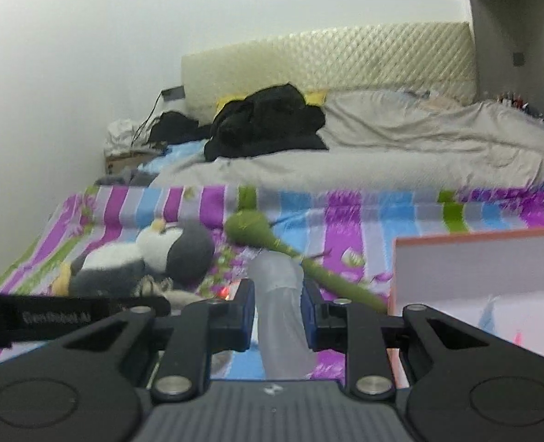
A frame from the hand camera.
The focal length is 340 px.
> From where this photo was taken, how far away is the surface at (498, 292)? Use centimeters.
Approximately 44.2 cm.
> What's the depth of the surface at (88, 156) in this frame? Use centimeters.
Its depth is about 173.5 cm.
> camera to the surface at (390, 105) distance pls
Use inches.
Depth: 45.2 in.
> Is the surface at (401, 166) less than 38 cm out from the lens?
no
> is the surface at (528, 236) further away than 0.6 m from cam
no
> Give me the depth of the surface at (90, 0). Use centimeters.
Its depth is about 160.1 cm.
